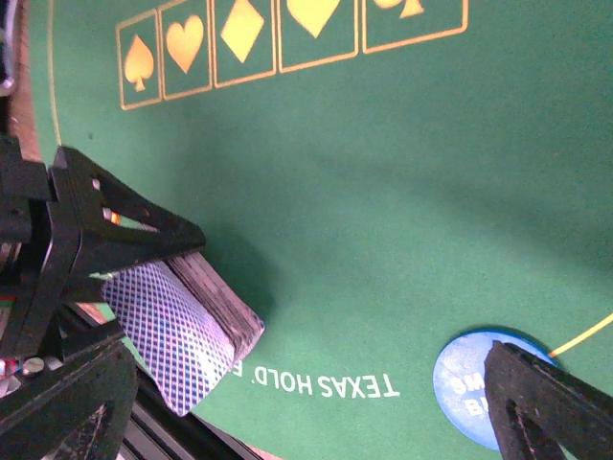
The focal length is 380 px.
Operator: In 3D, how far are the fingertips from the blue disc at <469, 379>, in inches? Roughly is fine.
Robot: 4
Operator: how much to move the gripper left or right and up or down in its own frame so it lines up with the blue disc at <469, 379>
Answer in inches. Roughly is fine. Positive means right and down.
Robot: (3, 2)
